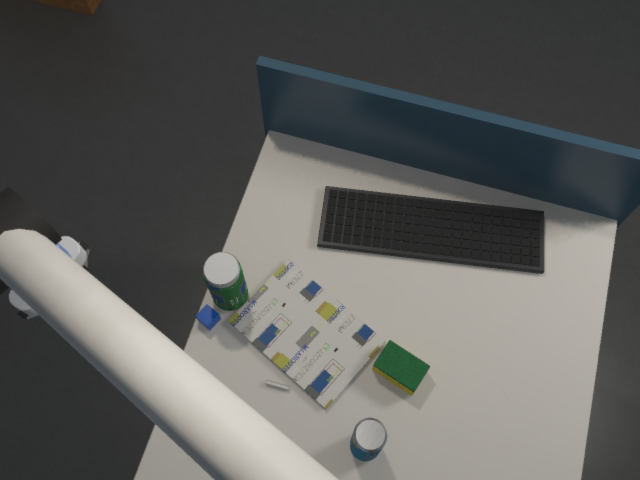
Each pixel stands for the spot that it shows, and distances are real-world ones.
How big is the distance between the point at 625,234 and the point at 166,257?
61.43 inches

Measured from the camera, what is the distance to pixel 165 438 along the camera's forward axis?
119.0 centimetres

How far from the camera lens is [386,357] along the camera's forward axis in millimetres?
1208

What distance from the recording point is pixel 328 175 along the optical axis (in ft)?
4.59

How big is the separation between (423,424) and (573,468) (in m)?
0.26

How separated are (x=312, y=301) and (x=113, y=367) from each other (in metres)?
0.72

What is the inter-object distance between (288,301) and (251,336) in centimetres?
9.4

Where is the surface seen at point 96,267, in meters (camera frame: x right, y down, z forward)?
(-0.746, 0.092, 2.294)

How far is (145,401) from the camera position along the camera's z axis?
0.55 metres

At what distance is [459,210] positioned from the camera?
1.35 metres

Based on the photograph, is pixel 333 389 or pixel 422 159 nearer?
pixel 333 389

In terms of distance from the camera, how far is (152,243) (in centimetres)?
232.9

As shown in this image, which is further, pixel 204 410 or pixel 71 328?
pixel 71 328

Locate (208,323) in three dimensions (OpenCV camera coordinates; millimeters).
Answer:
(-201, 151, 1241)

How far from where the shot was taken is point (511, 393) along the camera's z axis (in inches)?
48.12

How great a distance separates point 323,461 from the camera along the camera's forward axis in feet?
3.86

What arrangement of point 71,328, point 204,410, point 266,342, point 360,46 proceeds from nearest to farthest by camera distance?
point 204,410 → point 71,328 → point 266,342 → point 360,46
